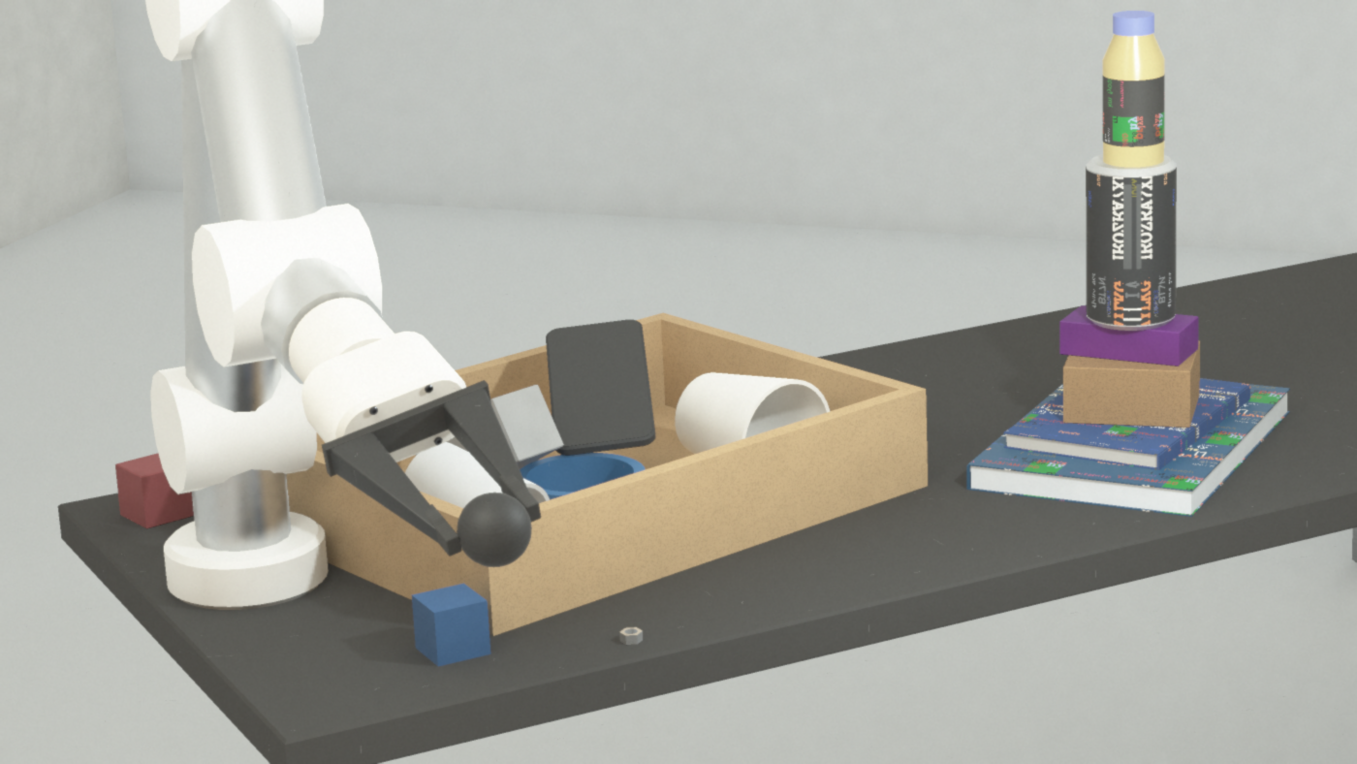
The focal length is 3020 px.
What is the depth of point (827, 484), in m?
2.159
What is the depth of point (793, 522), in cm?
214.4
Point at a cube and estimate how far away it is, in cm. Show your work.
Position in the image: (149, 493)
Endpoints: (143, 456), (161, 525)
Span in pixels = √((161 - 143)² + (525 - 456)²) = 71 px
Actual span ≈ 5.3 cm
Distance = focal length × actual span / span in pixels = 3020 × 5.3 / 71 = 225.4 cm
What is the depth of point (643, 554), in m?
2.057
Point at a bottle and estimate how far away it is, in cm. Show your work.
Position in the image: (1133, 93)
Endpoints: (1102, 89), (1164, 89)
Span in pixels = 1164 - 1102 = 62 px
Actual span ≈ 4.4 cm
Distance = focal length × actual span / span in pixels = 3020 × 4.4 / 62 = 214.3 cm
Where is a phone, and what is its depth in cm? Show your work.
Position in the image: (600, 387)
Endpoints: (549, 393), (648, 381)
Span in pixels = √((648 - 549)² + (393 - 381)²) = 100 px
Actual span ≈ 7.3 cm
Distance = focal length × actual span / span in pixels = 3020 × 7.3 / 100 = 220.5 cm
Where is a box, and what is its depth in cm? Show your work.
Position in the image: (1130, 392)
Endpoints: (1063, 383), (1199, 383)
Span in pixels = 1199 - 1063 = 136 px
Actual span ≈ 9.9 cm
Distance = focal length × actual span / span in pixels = 3020 × 9.9 / 136 = 219.8 cm
